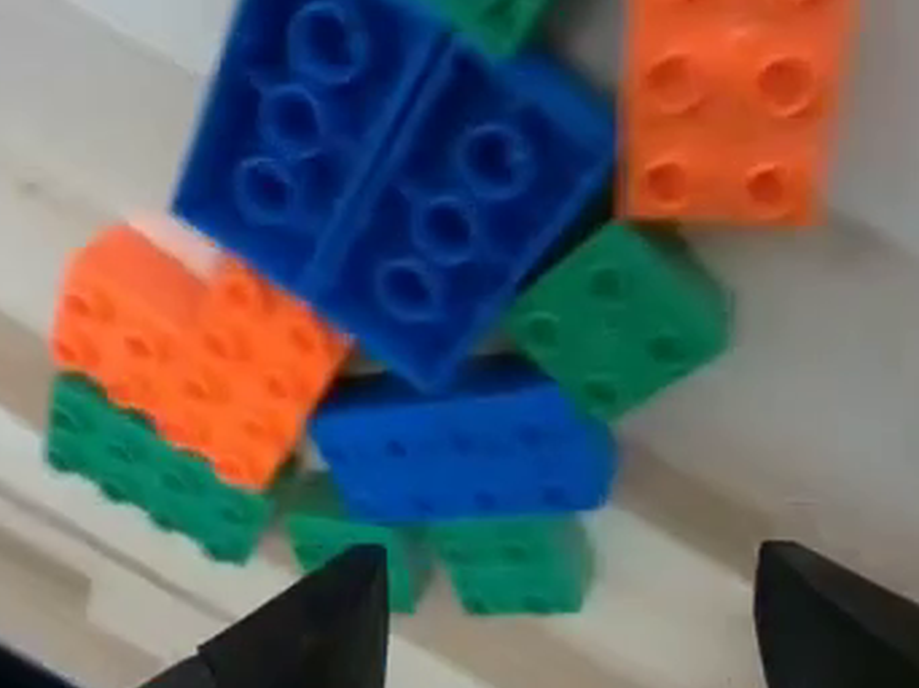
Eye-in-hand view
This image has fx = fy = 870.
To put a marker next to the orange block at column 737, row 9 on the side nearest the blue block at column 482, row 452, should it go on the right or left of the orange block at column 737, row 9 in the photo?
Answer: left
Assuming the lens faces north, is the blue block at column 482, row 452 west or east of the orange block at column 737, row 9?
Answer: west
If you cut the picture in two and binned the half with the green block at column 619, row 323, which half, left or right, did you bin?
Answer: right
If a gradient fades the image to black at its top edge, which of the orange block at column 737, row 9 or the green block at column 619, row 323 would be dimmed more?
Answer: the orange block
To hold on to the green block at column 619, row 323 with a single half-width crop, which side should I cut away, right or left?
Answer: left
